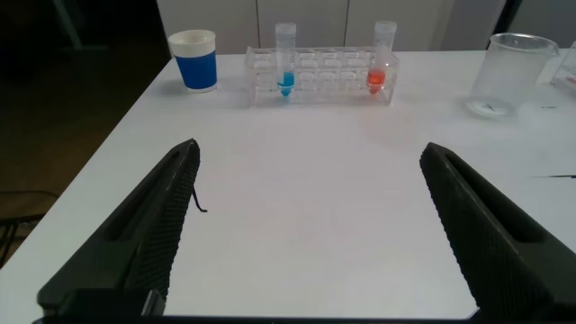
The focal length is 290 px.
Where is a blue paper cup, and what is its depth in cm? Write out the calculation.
Position in the image: (196, 70)
Edges: (191, 30), (193, 92)
Size in the image = sqrt((193 - 191)^2 + (92 - 30)^2) = 62 px
Physical size: about 10.8 cm
Distance from the camera = focal length * physical size / size in the image = 290 * 10.8 / 62 = 50.5 cm
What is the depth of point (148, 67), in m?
2.577
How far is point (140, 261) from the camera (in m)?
0.070
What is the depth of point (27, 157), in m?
1.652
